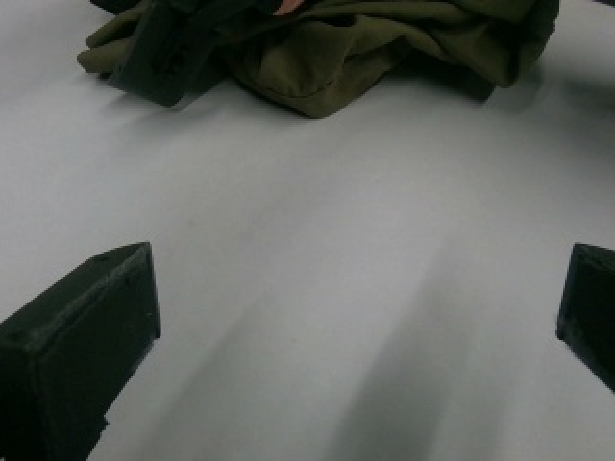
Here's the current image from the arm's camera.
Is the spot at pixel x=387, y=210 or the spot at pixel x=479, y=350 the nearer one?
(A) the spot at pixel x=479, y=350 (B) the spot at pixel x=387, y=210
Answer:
(A)
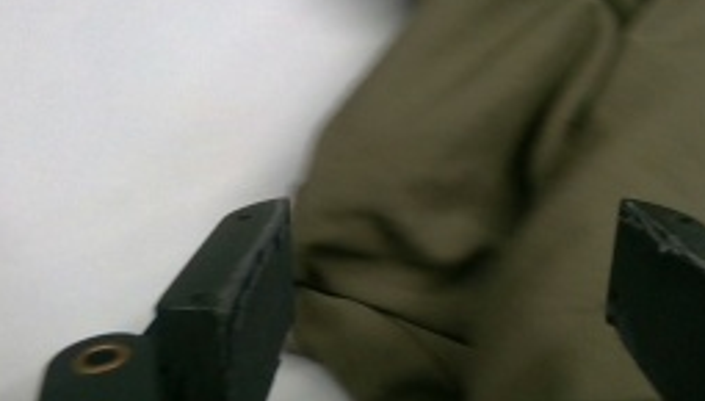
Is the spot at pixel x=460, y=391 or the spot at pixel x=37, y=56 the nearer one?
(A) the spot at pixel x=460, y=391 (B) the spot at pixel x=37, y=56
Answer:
(A)
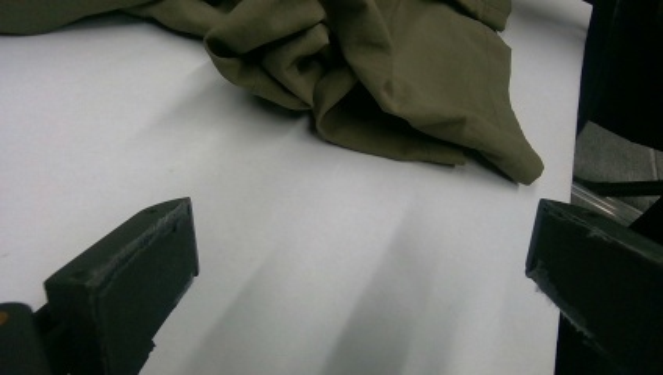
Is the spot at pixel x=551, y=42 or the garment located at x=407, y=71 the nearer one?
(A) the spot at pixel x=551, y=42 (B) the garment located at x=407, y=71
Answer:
(B)
